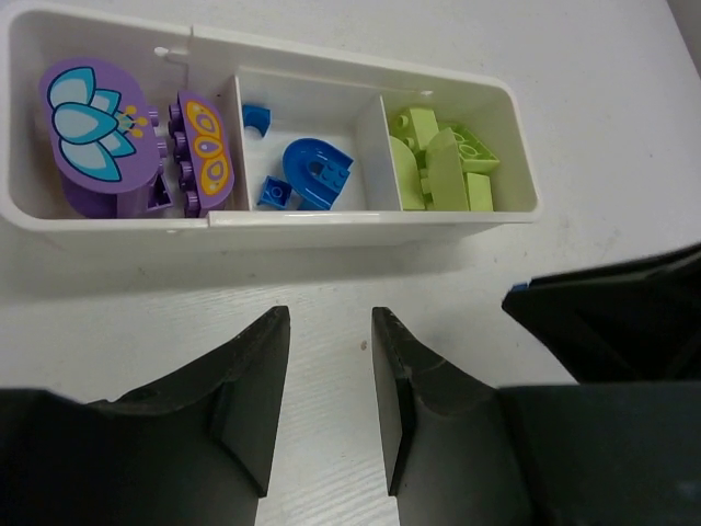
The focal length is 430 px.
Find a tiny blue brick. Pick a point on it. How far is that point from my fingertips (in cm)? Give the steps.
Where the fingertips would meet: pixel (336, 315), depth: about 14.9 cm
Tiny blue brick: pixel (276, 192), depth: about 24.8 cm
Ahead = object depth - fingertip depth = 24.8 - 14.9 = 9.9 cm
Right of the fingertips: about -3.8 cm
Down from the fingertips: about -6.1 cm
Total distance = sqrt(ahead^2 + right^2 + down^2) = sqrt(9.9^2 + (-3.8)^2 + (-6.1)^2) = 12.2 cm
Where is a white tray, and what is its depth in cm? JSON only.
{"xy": [332, 95], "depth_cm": 25.2}
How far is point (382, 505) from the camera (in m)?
0.24
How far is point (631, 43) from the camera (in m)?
0.49
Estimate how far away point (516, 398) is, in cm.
3.6
